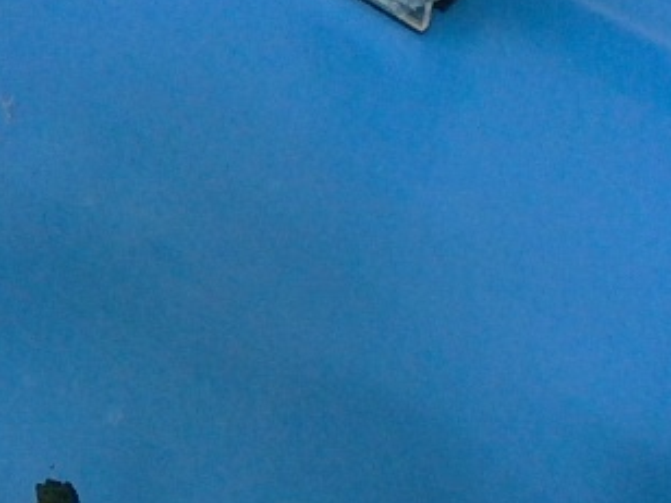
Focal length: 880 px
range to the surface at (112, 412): 15.5 centimeters
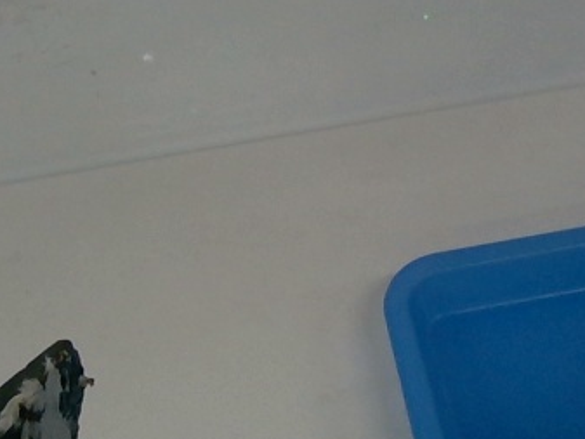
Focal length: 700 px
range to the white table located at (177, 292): 44.3 centimeters
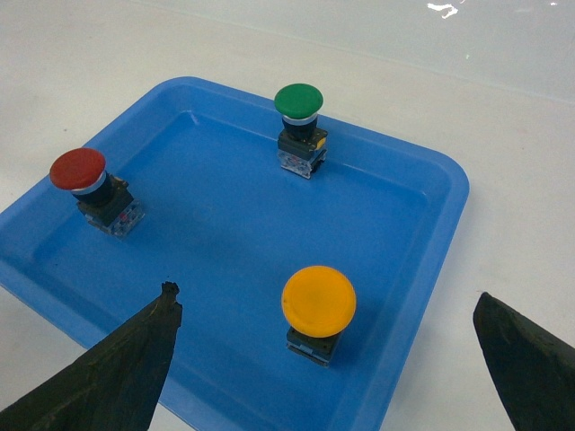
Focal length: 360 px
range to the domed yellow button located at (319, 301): 18.3 centimeters
